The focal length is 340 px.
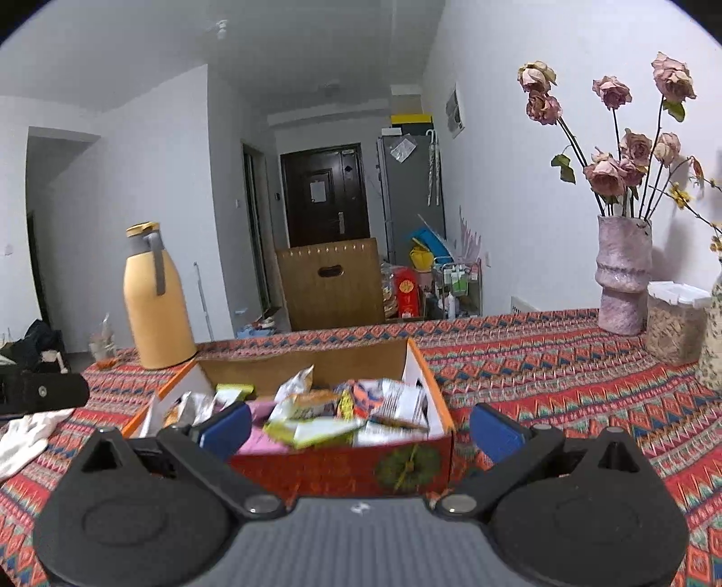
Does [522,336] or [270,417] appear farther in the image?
[522,336]

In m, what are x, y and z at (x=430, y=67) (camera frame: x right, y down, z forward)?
(0.616, -2.336, 2.318)

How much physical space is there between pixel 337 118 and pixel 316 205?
1345 mm

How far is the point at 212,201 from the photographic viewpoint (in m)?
2.515

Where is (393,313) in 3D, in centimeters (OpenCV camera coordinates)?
(17.8, -7.6, 193.4)

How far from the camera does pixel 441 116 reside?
237.2cm

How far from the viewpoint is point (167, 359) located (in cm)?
62.5

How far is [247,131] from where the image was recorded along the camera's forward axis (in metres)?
3.246

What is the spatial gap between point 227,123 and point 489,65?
8.415ft

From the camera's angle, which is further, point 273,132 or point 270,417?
point 273,132

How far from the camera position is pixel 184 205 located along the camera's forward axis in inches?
98.80

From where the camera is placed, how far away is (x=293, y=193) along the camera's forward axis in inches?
179.53

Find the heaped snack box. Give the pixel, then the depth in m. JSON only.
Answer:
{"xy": [343, 468], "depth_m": 0.257}

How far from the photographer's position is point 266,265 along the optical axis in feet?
12.882

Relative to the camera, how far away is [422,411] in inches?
13.19

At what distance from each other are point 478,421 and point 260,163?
437.2 centimetres

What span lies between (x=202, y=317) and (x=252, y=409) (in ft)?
9.199

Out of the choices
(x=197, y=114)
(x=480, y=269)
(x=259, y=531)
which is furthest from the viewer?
(x=197, y=114)
